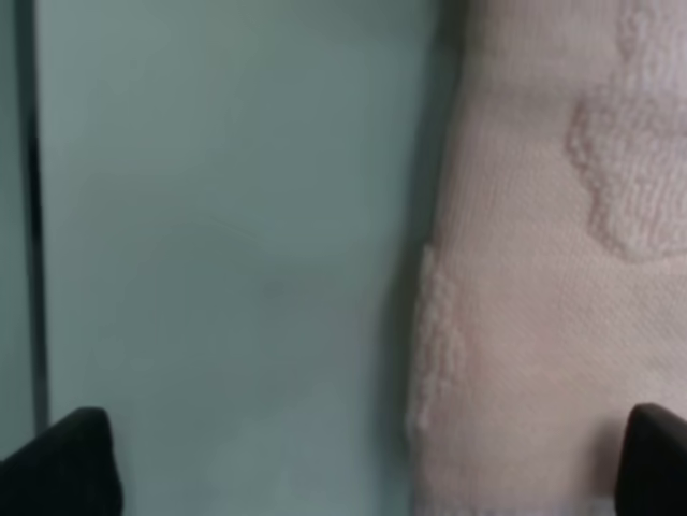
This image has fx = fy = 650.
Operator: What tool-frame translation puts the tip on the pink towel seen at <552, 323>?
Robot: 3.4 centimeters right; 1.9 centimeters up; 0.3 centimeters forward.
